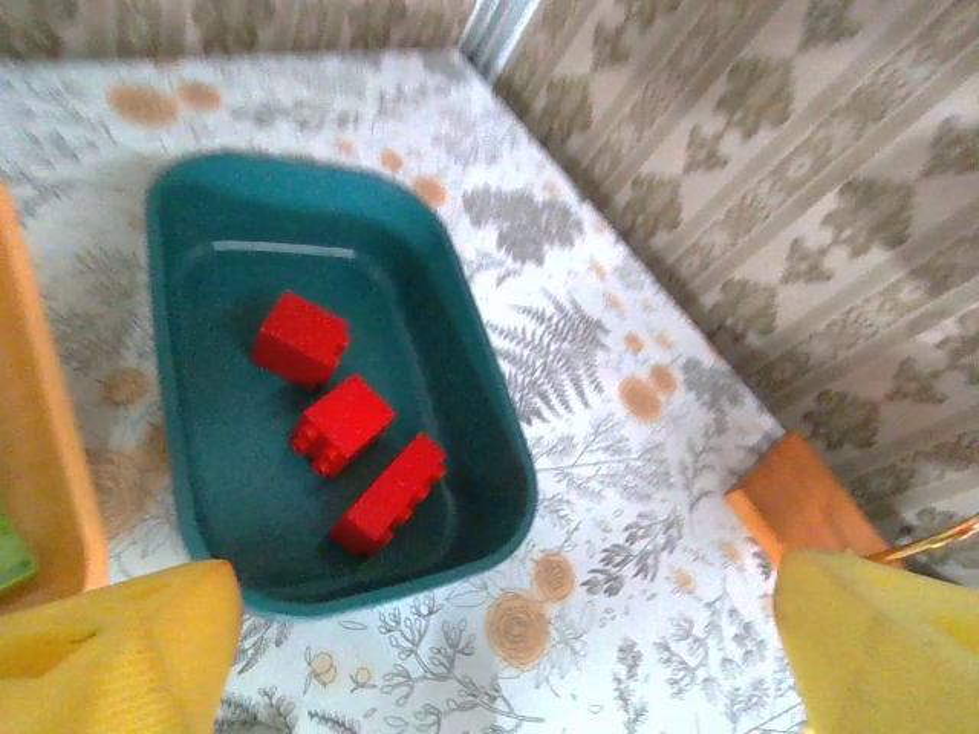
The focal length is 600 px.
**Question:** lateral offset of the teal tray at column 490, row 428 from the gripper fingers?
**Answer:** left: 0.5 cm

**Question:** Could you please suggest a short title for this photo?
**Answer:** Red bricks in a teal tray

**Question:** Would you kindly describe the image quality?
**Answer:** Bright but slightly blurry and grainy

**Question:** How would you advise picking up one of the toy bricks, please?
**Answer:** Grip it gently by two opposite flat sides and lift it straight up.

